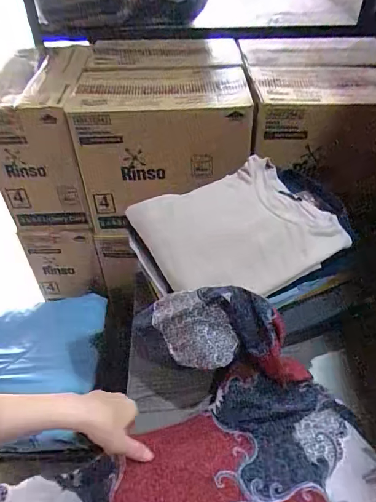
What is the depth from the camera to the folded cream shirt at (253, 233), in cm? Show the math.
Edge pixels: (174, 291), (330, 212)
Real size across the line of sight ≈ 29.8 cm
Size in the image = √((330 - 174)² + (291 - 212)²) = 175 px
Focal length ≈ 390 px
Depth = focal length · real size / size in the image = 390 · 29.8 / 175 = 66.4 cm
